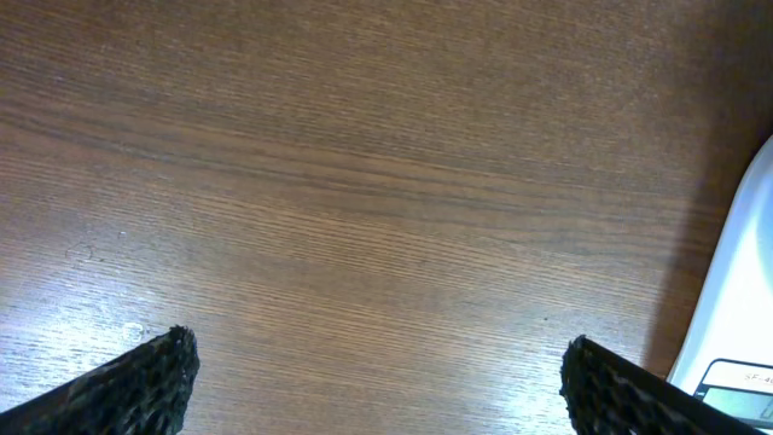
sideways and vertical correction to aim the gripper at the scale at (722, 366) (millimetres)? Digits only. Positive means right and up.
(+184, -94)
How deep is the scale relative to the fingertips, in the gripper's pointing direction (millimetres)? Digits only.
85
